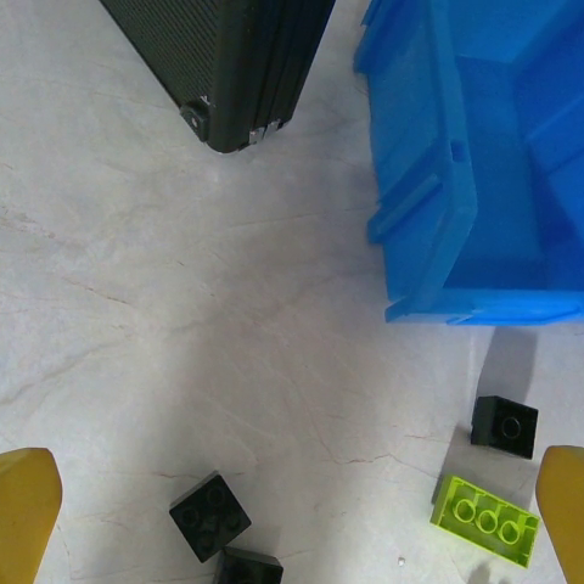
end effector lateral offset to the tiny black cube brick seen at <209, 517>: left 44 millimetres
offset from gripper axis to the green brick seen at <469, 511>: right 106 millimetres / down 173 millimetres
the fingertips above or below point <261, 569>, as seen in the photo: above
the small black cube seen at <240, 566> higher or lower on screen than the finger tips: lower
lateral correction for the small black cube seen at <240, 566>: left
